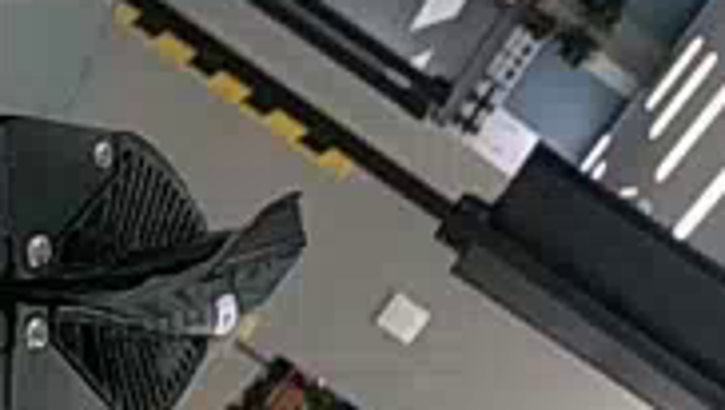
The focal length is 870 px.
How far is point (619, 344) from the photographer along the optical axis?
161.5cm

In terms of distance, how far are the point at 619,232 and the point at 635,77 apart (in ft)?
34.973

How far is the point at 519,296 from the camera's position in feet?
5.596

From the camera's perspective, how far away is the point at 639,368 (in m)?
1.636

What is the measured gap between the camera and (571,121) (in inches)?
471.89

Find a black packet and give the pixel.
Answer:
[272,240]

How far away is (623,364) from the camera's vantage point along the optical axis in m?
1.666

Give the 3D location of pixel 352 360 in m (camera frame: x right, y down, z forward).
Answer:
(-0.022, 0.467, 2.572)

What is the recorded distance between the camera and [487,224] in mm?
1654

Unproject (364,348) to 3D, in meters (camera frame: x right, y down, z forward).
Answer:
(0.013, 0.428, 2.551)

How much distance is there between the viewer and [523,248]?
1657 millimetres

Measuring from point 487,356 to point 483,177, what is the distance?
54.7cm

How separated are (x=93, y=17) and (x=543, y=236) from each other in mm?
1414

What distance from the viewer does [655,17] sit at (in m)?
11.450
